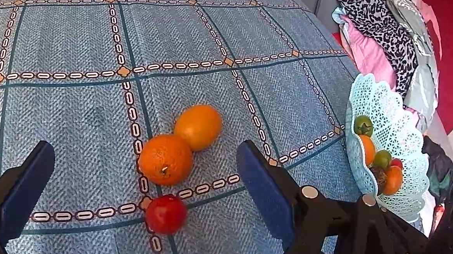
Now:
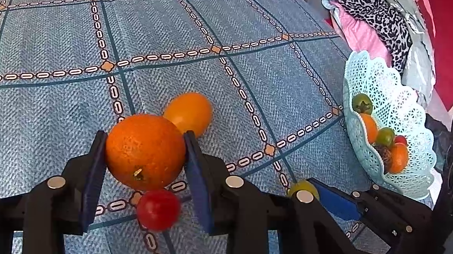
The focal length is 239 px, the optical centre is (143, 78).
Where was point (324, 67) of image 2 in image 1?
[330, 86]
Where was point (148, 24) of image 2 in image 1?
[165, 31]
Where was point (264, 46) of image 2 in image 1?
[274, 61]
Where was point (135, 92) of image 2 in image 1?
[150, 100]
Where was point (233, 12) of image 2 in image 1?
[246, 24]
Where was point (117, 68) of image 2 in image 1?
[133, 74]
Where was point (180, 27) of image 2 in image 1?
[196, 37]
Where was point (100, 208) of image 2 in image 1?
[110, 210]
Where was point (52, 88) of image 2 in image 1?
[68, 90]
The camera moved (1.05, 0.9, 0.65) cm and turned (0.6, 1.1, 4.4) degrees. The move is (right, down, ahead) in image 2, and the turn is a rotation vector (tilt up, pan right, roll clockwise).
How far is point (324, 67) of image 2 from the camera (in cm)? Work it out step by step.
Match in image 1: (330, 86)
Lens distortion: too large to triangulate
Depth by eye ≈ 27.0 cm
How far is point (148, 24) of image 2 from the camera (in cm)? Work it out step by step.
Match in image 1: (165, 31)
Lens distortion: small
With the camera's turn undone = (165, 31) rotated by (-0.6, -1.1, -4.4) degrees = (157, 32)
Shift in x = 157 - 148 = 9 px, too small to triangulate
Depth by eye ≈ 27.9 cm
